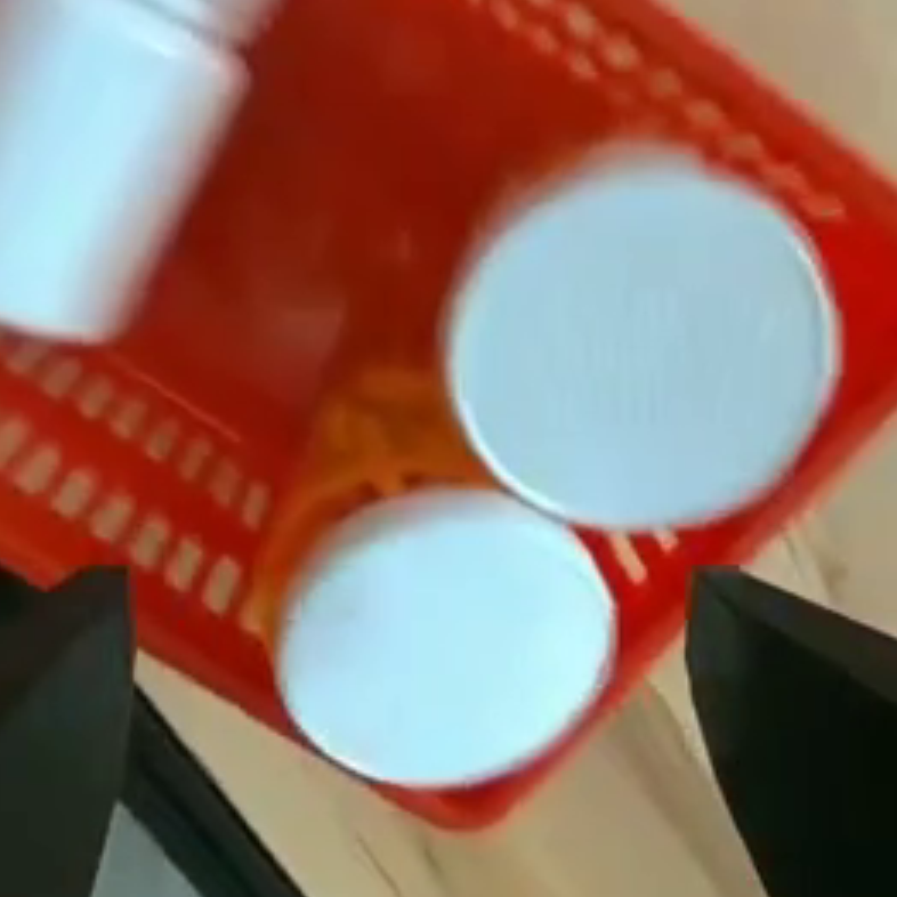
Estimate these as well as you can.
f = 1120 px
Planning a pinch grasp on the white cap at (450, 604): how wide is it?
A: 0.025 meters
B: 0.044 meters
B
How far is the basket at (83, 433) from where the picture was taken?
A: 0.351 meters
B: 0.190 meters
B
How far into the scene is the white cap at (450, 604), counting from the camera?
A: 0.068 meters
B: 0.144 meters
B
